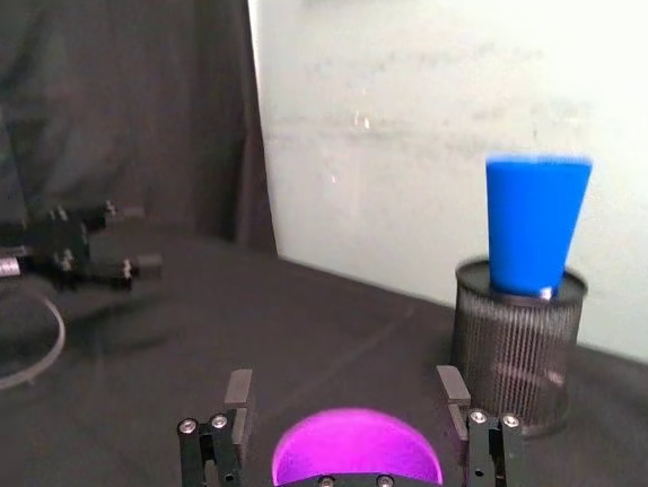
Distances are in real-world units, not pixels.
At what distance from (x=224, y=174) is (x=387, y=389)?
72.6 centimetres

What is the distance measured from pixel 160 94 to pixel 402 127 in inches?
17.95

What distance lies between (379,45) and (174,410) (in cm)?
69.0

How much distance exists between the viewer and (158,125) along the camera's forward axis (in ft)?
2.741

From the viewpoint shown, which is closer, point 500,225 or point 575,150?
point 500,225

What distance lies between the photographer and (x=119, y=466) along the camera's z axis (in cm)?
27.3

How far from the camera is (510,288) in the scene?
0.295 m

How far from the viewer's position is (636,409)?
32.2 centimetres

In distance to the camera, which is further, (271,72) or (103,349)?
(271,72)

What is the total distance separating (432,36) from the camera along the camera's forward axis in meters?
0.714

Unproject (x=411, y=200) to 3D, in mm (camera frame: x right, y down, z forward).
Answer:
(159, -78, 816)

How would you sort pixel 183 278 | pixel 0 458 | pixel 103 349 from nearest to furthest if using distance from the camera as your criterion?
1. pixel 0 458
2. pixel 103 349
3. pixel 183 278

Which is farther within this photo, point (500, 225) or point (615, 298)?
point (615, 298)

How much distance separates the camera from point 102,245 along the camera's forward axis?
727mm

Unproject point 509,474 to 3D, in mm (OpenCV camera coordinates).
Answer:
(51, 63, 123)

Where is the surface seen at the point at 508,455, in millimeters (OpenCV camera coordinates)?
(52, 60, 128)

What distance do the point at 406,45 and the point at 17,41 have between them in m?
0.619

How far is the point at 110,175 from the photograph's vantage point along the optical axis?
0.795 m

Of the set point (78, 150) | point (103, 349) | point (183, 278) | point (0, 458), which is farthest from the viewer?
point (78, 150)

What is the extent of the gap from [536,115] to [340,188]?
399 mm

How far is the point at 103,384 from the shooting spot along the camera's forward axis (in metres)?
0.355

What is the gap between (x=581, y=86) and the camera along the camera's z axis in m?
0.593

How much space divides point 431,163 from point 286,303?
0.405 m
